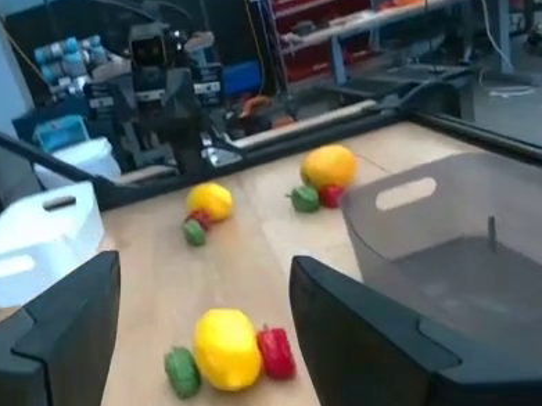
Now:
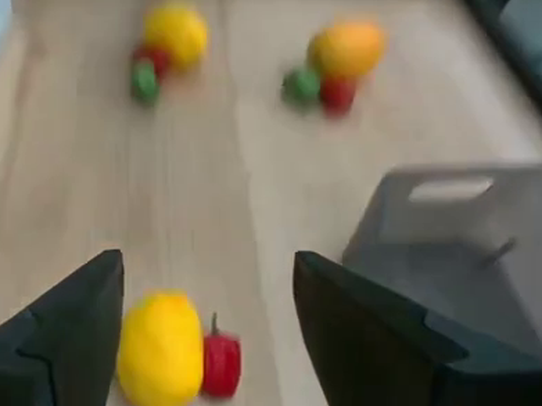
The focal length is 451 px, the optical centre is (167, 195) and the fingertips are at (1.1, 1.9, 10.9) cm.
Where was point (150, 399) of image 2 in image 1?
[219, 365]
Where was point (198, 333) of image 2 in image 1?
[247, 324]
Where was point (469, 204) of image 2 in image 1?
[431, 199]
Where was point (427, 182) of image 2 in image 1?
[382, 191]
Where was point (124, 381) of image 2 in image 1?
[199, 363]
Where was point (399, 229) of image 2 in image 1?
[393, 238]
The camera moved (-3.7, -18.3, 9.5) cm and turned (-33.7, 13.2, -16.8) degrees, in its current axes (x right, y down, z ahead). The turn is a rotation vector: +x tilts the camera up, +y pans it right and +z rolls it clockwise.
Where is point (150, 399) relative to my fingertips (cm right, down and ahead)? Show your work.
Same point in image 1: (219, 365)
Lens distortion: small
Corrected for the turn = (219, 365) rotated by (33.7, -13.2, 16.8) degrees = (102, 85)
Disparity in y = 85 - 399 = -314 px
Pixels from centre = 85 - 195 = -110 px
Depth = (focal length * move down - pixels from centre * move ahead) / disparity = (451 * (-18.3) - (-110) * 9.5) / (-314) = (-8253.3 - (-1045)) / (-314) = -7208.3 / (-314) = 23.0 cm
Right of the camera = (x - centre x) * depth / focal length = (150 - 167) * 23.0 / 451 = -0.9 cm
Down from the camera = (y - centre y) * depth / focal length = (399 - 195) * 23.0 / 451 = 10.4 cm
From the fingertips = (right, down, depth) - fingertips = (-0.9, 10.4, 23.0) - (1.1, 1.9, 10.9) = (-2.0, 8.5, 12.1) cm
If I closed now, would that point be between the fingertips? no
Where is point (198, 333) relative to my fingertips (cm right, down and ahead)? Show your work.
Same point in image 1: (247, 324)
Lens distortion: small
Corrected for the turn = (247, 324) rotated by (33.7, -13.2, 16.8) degrees = (140, 56)
Disparity in y = 56 - 333 = -277 px
Pixels from centre = 56 - 195 = -139 px
Depth = (focal length * move down - pixels from centre * move ahead) / disparity = (451 * (-18.3) - (-139) * 9.5) / (-277) = (-8253.3 - (-1320.5)) / (-277) = -6932.8 / (-277) = 25.0 cm
Right of the camera = (x - centre x) * depth / focal length = (198 - 167) * 25.0 / 451 = 1.7 cm
Down from the camera = (y - centre y) * depth / focal length = (333 - 195) * 25.0 / 451 = 7.6 cm
From the fingertips = (right, down, depth) - fingertips = (1.7, 7.6, 25.0) - (1.1, 1.9, 10.9) = (0.6, 5.7, 14.1) cm
If I closed now, would that point be between the fingertips? no
